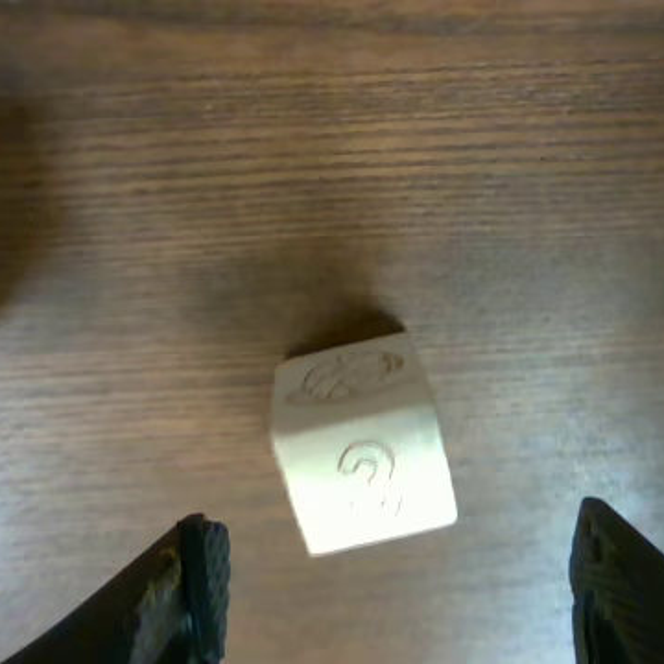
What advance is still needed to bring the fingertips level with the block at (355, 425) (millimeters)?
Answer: approximately 17 mm
